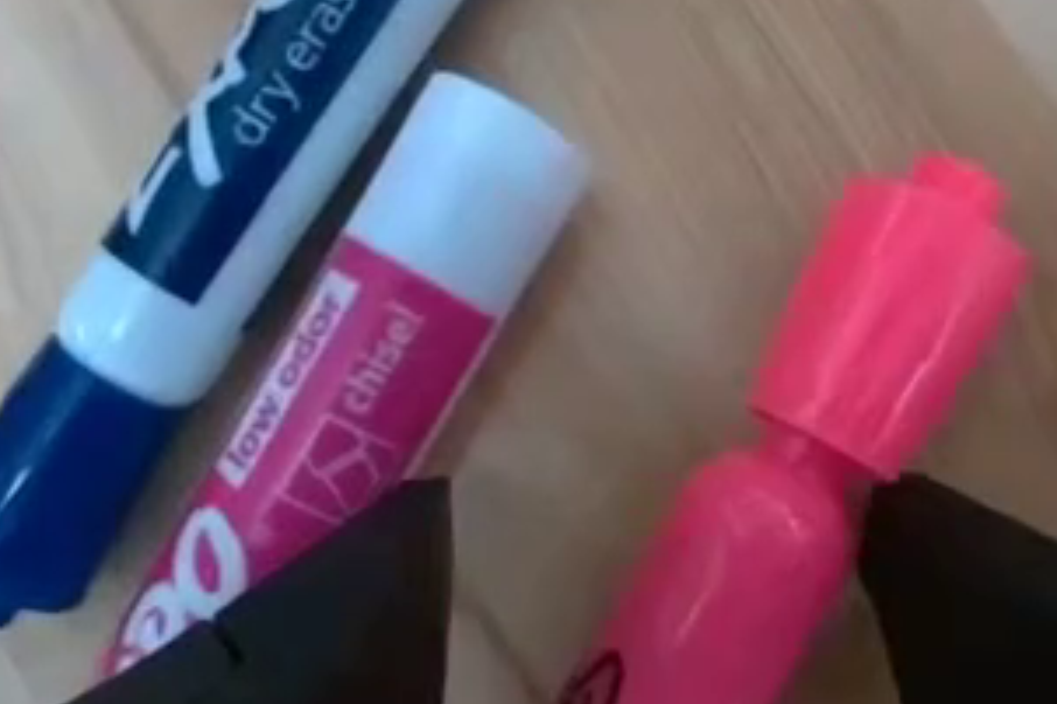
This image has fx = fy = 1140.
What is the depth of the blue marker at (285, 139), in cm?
10.9
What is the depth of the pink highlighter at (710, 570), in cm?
10.0
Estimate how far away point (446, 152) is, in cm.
10.2
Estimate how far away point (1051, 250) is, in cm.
11.1
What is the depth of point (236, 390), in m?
0.120
